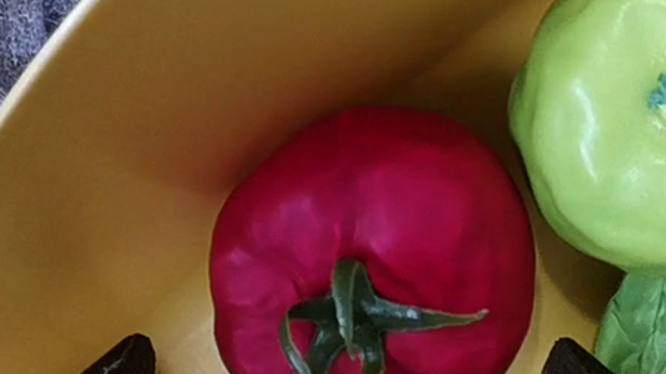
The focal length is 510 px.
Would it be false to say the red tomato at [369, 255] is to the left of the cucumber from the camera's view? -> No.
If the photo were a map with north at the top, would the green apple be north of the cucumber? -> Yes.
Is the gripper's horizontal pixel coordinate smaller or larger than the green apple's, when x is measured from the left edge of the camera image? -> Smaller.
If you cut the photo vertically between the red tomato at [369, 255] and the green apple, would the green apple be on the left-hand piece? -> No.
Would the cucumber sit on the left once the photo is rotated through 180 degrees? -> Yes.
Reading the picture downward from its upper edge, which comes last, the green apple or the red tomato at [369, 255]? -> The red tomato.
